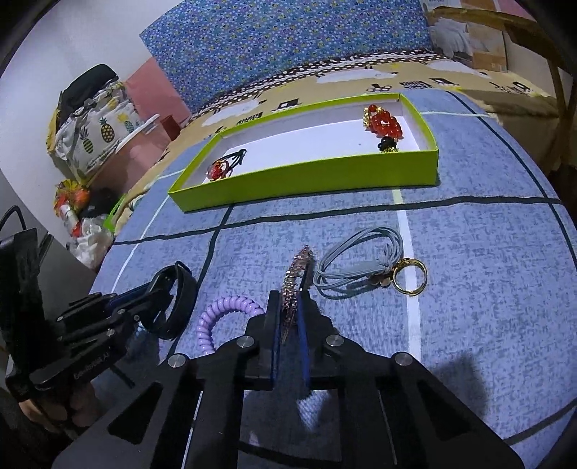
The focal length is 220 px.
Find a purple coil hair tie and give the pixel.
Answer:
(222, 311)

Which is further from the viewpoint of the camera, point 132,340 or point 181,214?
point 181,214

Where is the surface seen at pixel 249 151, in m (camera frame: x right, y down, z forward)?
(-0.053, -0.128, 0.292)

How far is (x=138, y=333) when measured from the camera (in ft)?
0.505

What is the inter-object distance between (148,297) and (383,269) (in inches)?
6.79

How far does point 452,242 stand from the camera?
0.368 feet

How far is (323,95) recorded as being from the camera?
58.2cm

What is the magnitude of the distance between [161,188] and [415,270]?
404 mm

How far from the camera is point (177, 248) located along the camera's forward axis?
21.1 centimetres

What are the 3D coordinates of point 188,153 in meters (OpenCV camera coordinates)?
(-0.215, -0.194, 0.422)

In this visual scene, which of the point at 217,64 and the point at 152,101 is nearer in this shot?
the point at 217,64

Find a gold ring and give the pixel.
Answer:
(425, 277)

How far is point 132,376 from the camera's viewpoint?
12.8 centimetres

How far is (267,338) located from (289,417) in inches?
2.15

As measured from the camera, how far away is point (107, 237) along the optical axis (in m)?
0.776

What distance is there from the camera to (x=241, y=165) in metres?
0.269

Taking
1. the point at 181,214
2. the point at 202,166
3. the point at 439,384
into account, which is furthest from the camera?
the point at 202,166

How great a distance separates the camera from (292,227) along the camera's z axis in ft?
0.554

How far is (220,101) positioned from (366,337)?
4.648 ft

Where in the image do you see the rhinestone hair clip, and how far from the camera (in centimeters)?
(294, 274), 13.1 centimeters
